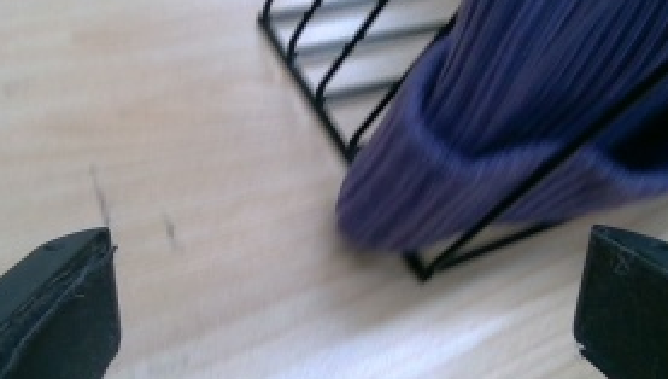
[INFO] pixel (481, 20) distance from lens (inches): 5.5
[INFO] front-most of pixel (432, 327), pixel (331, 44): pixel (432, 327)
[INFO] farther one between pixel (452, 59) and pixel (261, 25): pixel (261, 25)
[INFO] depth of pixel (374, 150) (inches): 6.5
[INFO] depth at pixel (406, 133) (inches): 5.9
